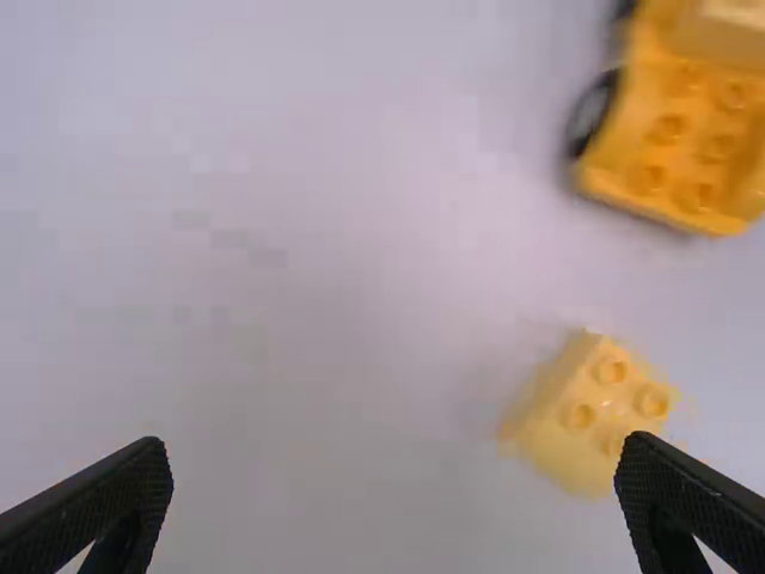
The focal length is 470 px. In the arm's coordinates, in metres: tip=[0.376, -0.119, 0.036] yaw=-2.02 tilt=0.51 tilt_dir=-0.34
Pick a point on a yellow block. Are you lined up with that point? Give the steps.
Yellow block: pixel (595, 395)
Spot straight below the gripper: (407, 401)
Offset right in the picture ~ 0.058 m
Offset up in the picture ~ 0.005 m
Picture right, in the arm's axes = (cos(yaw), sin(yaw)) = (cos(-2.02), sin(-2.02)) = (-0.434, -0.901)
Picture up, in the arm's axes = (-sin(yaw), cos(yaw)) = (0.901, -0.434)
Move = offset right * picture right + offset up * picture up = 0.058 * (-0.434, -0.901) + 0.005 * (0.901, -0.434) = (-0.021, -0.054) m
New position = tip + move = (0.376, -0.119) + (-0.021, -0.054) = (0.355, -0.173) m
Distance to move = sqrt((-0.021)**2 + (-0.054)**2) = 0.058 m
Lined up (within 0.02 m)? 0.058 >= 0.02, so no
